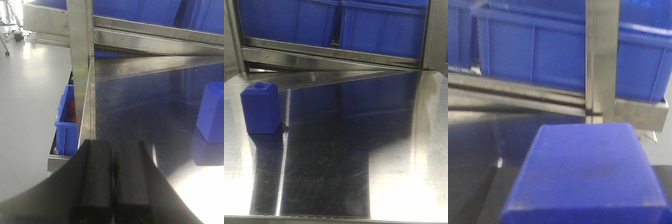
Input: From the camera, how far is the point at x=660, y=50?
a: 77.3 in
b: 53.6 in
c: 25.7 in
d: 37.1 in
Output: c
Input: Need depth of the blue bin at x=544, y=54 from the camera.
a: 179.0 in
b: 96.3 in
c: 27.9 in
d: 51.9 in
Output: c
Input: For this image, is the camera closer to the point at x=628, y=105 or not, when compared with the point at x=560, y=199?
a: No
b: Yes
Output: a
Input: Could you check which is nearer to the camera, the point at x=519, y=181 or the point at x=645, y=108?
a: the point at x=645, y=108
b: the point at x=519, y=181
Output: b
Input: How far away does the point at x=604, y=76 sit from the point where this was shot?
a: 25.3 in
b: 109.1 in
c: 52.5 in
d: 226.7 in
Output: a
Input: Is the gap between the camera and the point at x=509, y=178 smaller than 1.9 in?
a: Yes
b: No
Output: b
